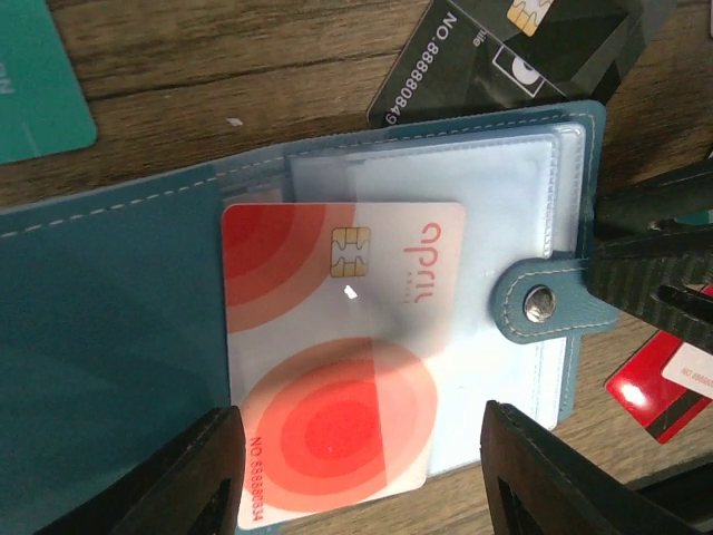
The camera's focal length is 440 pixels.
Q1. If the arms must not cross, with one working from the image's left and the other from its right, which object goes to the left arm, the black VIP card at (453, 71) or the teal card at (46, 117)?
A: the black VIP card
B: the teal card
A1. B

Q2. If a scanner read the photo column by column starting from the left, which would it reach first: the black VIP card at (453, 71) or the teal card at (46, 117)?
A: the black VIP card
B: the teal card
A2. B

